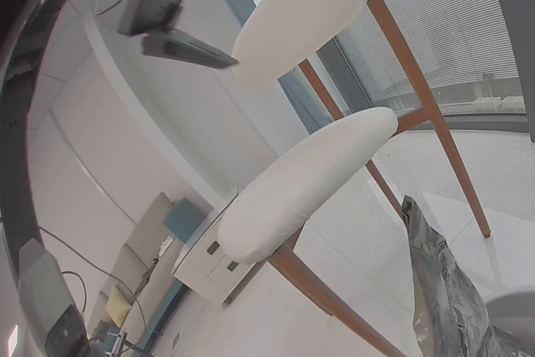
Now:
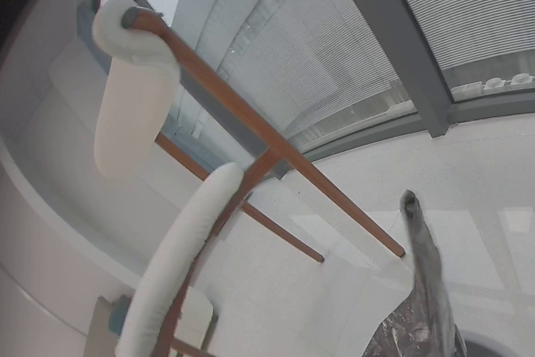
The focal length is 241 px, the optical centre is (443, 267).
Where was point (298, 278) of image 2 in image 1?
[375, 228]
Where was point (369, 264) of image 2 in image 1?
[451, 235]
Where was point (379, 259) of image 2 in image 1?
[462, 233]
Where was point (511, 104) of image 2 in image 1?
out of view
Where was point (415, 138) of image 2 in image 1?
[513, 137]
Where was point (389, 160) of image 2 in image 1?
[484, 150]
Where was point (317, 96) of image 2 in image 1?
[429, 72]
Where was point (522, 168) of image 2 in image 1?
out of view
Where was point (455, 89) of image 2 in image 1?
out of view
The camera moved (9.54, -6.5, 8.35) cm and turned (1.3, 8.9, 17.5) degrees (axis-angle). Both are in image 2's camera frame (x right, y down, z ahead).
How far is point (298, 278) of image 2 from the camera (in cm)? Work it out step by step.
Same point in image 1: (375, 228)
Lens distortion: too large to triangulate
Estimated depth: about 83.7 cm
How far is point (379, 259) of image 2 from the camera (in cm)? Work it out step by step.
Same point in image 1: (462, 233)
Lens distortion: small
Without the rotation = (462, 233) rotated by (-1.3, -8.9, -17.5) degrees = (415, 240)
Parallax in x = 415 - 379 = 36 px
Pixels from centre = 415 - 443 = -28 px
Depth = (focal length * move right - pixels from centre * move ahead) / parallax = (241 * 9.54 - (-28) * 8.35) / 36 = (2299.14 - (-233.8)) / 36 = 2532.94 / 36 = 70.4 cm
